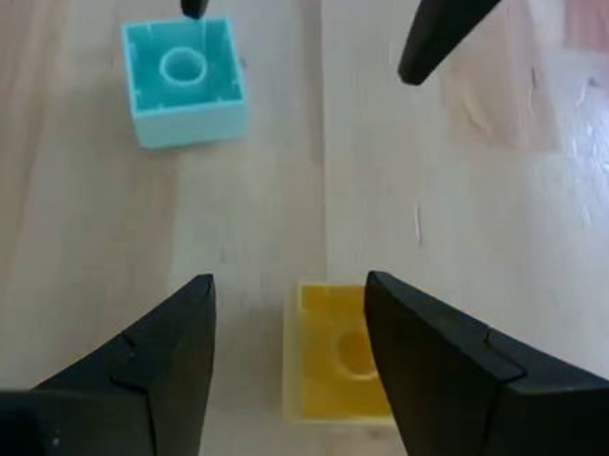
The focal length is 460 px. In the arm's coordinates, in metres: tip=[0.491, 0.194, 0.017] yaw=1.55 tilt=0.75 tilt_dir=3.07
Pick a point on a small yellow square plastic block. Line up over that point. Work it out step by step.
Small yellow square plastic block: pixel (340, 370)
Spot straight below the gripper: (297, 306)
Gap right in the picture ≈ 0.009 m
Gap up in the picture ≈ -0.016 m
Picture right, in the arm's axes = (cos(yaw), sin(yaw)) = (cos(1.55), sin(1.55)) = (0.021, 1.000)
Picture up, in the arm's axes = (-sin(yaw), cos(yaw)) = (-1.000, 0.021)
Move = gap right * picture right + gap up * picture up = 0.009 * (0.021, 1.000) + (-0.016) * (-1.000, 0.021) = (0.016, 0.009) m
Goal = tip + move = (0.491, 0.194) + (0.016, 0.009) = (0.507, 0.203) m
Length of the move = sqrt(0.016^2 + 0.009^2) = 0.018 m
Lined up before moving (within 0.02 m)? 0.018 < 0.02, so yes
